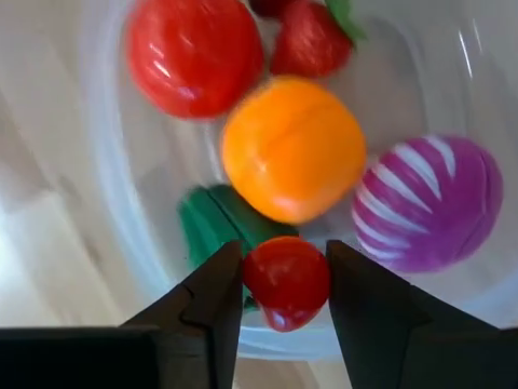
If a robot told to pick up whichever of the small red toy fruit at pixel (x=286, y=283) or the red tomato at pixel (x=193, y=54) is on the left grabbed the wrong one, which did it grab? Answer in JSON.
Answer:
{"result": "the small red toy fruit"}
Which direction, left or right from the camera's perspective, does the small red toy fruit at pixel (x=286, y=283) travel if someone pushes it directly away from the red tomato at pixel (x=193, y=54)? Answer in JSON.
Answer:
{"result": "right"}
